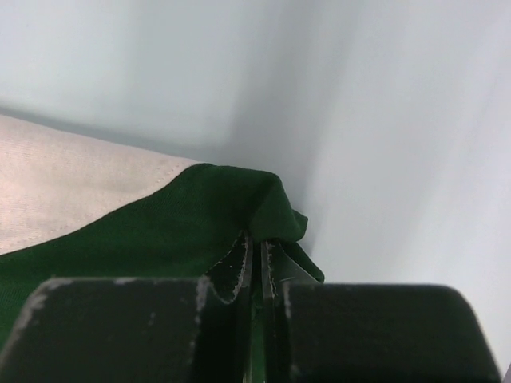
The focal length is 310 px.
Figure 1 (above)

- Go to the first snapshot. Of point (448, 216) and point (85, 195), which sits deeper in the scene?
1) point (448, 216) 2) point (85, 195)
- 1) point (448, 216)
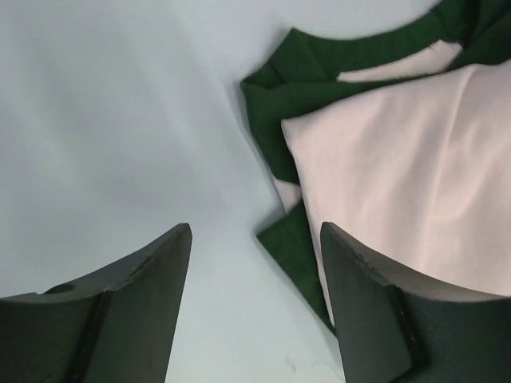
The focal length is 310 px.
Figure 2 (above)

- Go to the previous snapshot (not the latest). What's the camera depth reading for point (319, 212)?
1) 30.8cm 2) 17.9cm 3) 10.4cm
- 2) 17.9cm
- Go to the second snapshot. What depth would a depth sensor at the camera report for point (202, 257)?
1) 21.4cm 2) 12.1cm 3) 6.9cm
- 1) 21.4cm
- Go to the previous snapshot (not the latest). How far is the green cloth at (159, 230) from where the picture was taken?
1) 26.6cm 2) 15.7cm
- 2) 15.7cm
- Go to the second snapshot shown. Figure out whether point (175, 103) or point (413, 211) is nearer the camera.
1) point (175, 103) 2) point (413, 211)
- 1) point (175, 103)
